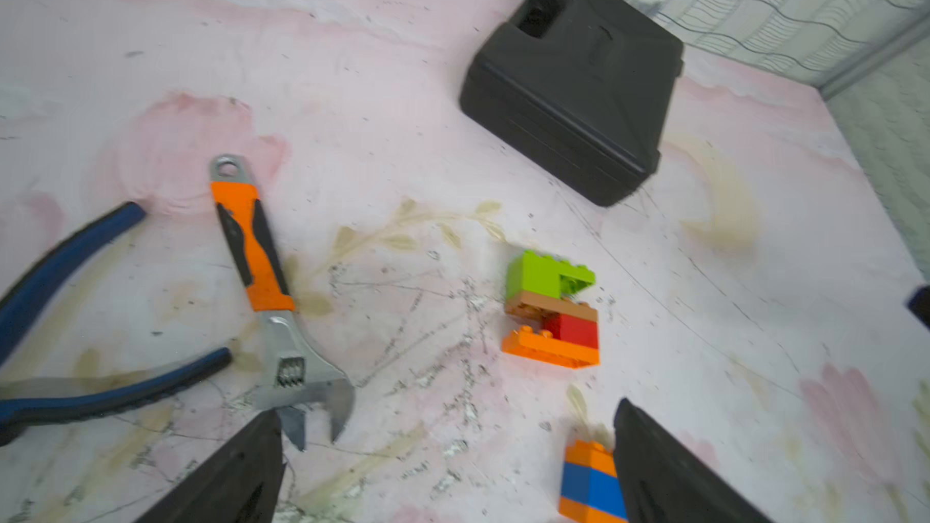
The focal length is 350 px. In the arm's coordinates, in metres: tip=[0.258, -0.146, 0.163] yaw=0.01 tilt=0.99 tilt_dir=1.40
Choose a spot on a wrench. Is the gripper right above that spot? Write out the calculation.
Wrench: pixel (301, 380)
Where the gripper would land: (389, 433)
Error right in the picture: about -0.057 m
Error up in the picture: about 0.028 m
Picture right, in the arm's axes = (cos(yaw), sin(yaw)) = (cos(0.01), sin(0.01)) = (1.000, 0.010)
Picture up, in the arm's axes = (-sin(yaw), cos(yaw)) = (-0.010, 1.000)
Move = error right * picture right + error up * picture up = -0.057 * (1.000, 0.010) + 0.028 * (-0.010, 1.000) = (-0.057, 0.027) m
Target = tip + move = (0.258, -0.146) + (-0.057, 0.027) = (0.201, -0.119) m
Distance to move = sqrt((-0.057)^2 + 0.027^2) = 0.063 m
Lined up (within 0.02 m)? 0.063 >= 0.02, so no
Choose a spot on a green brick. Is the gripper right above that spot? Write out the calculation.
Green brick: pixel (544, 275)
Where the gripper would land: (389, 433)
Error right in the picture: about 0.106 m
Error up in the picture: about 0.099 m
Picture right, in the arm's axes = (cos(yaw), sin(yaw)) = (cos(0.01), sin(0.01)) = (1.000, 0.010)
Picture up, in the arm's axes = (-sin(yaw), cos(yaw)) = (-0.010, 1.000)
Move = error right * picture right + error up * picture up = 0.106 * (1.000, 0.010) + 0.099 * (-0.010, 1.000) = (0.105, 0.100) m
Target = tip + move = (0.258, -0.146) + (0.105, 0.100) = (0.363, -0.046) m
Distance to move = sqrt(0.105^2 + 0.100^2) = 0.145 m
Lined up (within 0.02 m)? 0.145 >= 0.02, so no
